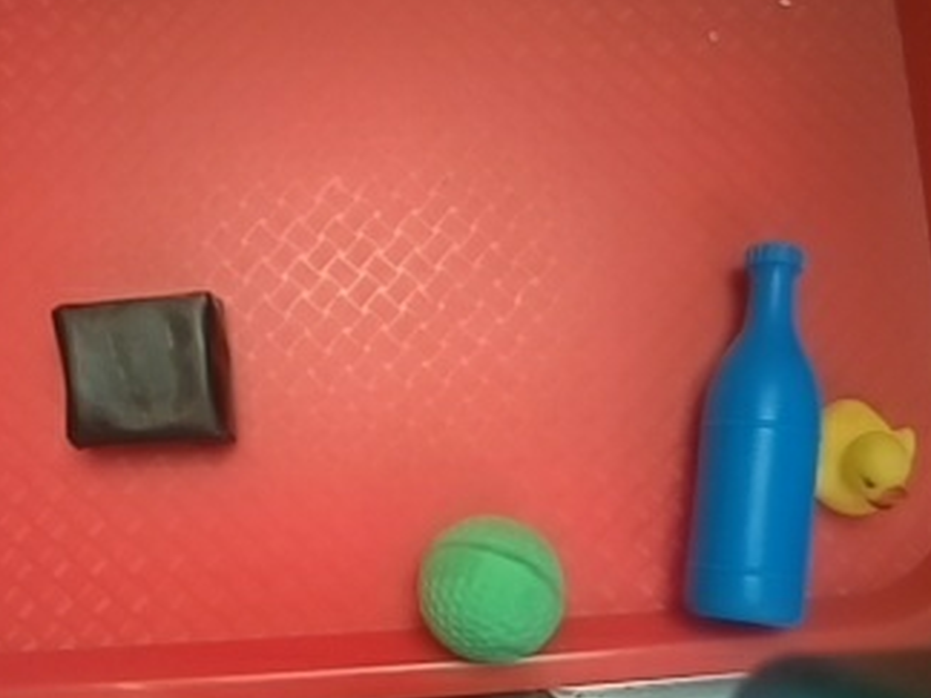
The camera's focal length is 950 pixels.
Someone faces the lens and wants the blue bottle located at (760, 449). Starting from the green ball, which way should they reach, their right or left? Answer: left
With scissors working up from the picture's bottom, which of the blue bottle located at (760, 449) or the green ball do they reach first? Answer: the green ball
If the photo were read like a map with north at the top, which of the blue bottle located at (760, 449) or the green ball would be further north? Answer: the blue bottle
Reading across the image the way English is read, which one comes earlier, the blue bottle located at (760, 449) or the green ball? Answer: the green ball
